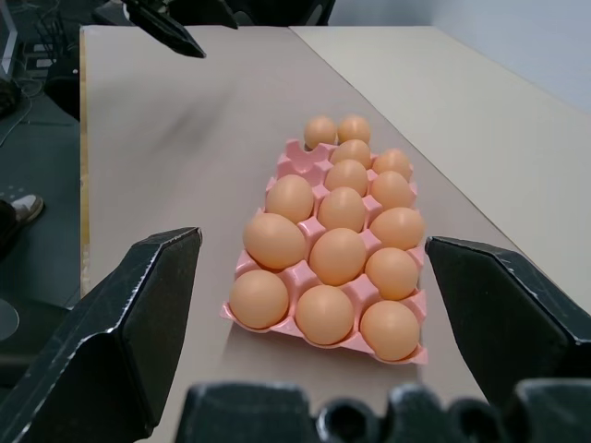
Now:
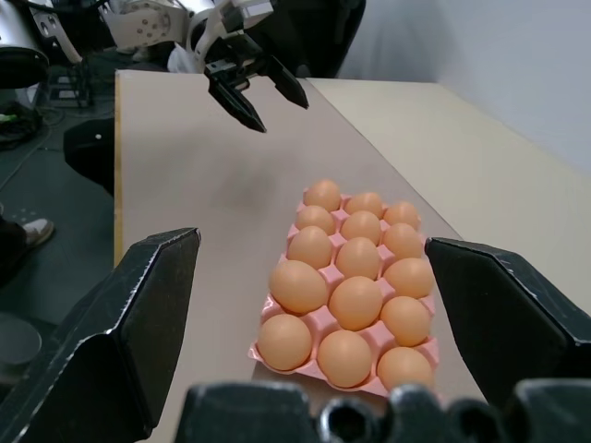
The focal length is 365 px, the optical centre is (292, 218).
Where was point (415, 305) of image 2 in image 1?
[402, 256]
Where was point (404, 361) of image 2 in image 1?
[389, 315]
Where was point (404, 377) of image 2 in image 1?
[389, 332]
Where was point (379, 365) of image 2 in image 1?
[362, 321]
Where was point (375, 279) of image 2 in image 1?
[360, 230]
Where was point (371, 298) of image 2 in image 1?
[355, 251]
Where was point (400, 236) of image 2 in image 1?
[388, 185]
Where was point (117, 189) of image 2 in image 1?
[83, 154]
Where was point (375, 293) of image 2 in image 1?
[359, 245]
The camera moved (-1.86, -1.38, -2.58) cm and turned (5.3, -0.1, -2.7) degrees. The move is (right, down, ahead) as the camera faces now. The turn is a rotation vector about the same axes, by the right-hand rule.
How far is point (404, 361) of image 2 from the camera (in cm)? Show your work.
Same point in image 1: (389, 315)
Lens distortion: small
Corrected for the turn = (389, 315) rotated by (-5.3, 0.1, 2.7) degrees = (387, 357)
Shift in x = 387 - 404 = -17 px
Pixels from centre = 387 - 292 = 95 px
Depth = (focal length * move right - pixels from centre * move ahead) / shift = (365 * (-1.86) - 95 * (-2.58)) / (-17) = (-678.9 - (-245.1)) / (-17) = -433.8 / (-17) = 25.5 cm
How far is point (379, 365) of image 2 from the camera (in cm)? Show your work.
Same point in image 1: (362, 321)
Lens distortion: small
Corrected for the turn = (362, 321) rotated by (-5.3, 0.1, 2.7) degrees = (359, 362)
Shift in x = 359 - 379 = -20 px
Pixels from centre = 359 - 292 = 67 px
Depth = (focal length * move right - pixels from centre * move ahead) / shift = (365 * (-1.86) - 67 * (-2.58)) / (-20) = (-678.9 - (-172.86)) / (-20) = -506.04 / (-20) = 25.3 cm
